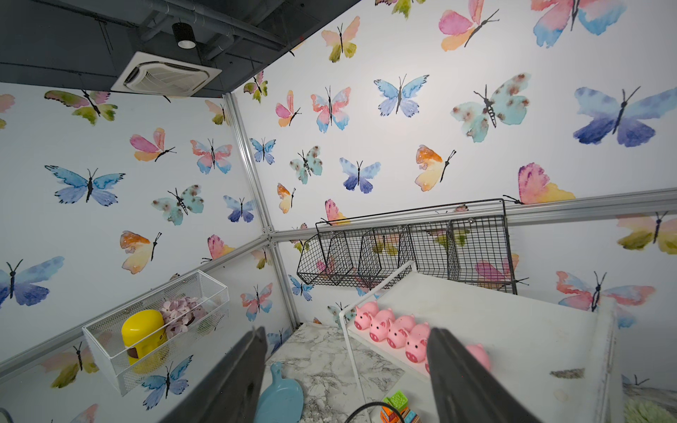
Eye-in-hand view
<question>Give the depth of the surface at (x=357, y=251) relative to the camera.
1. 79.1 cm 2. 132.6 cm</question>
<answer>1. 79.1 cm</answer>
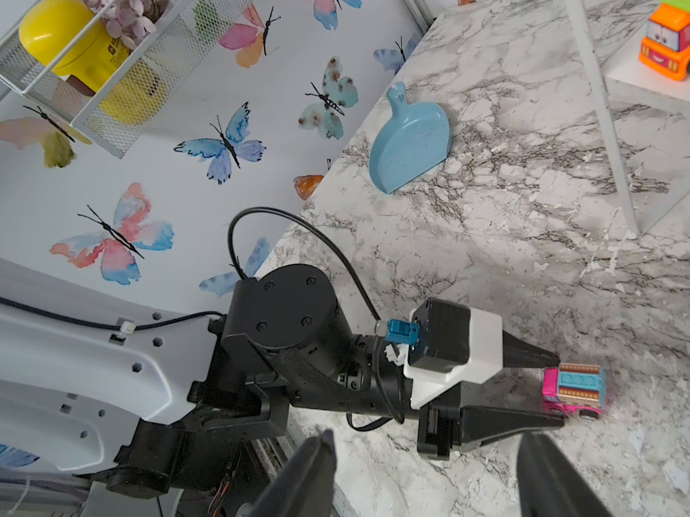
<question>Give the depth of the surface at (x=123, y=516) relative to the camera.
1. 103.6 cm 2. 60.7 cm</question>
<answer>2. 60.7 cm</answer>
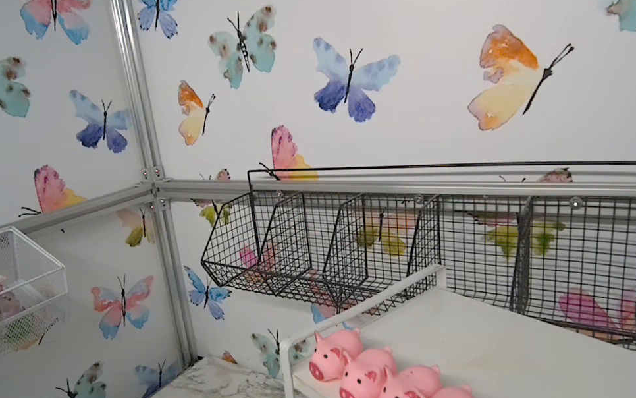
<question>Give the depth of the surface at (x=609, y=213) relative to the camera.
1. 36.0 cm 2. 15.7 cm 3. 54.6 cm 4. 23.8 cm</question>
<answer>3. 54.6 cm</answer>
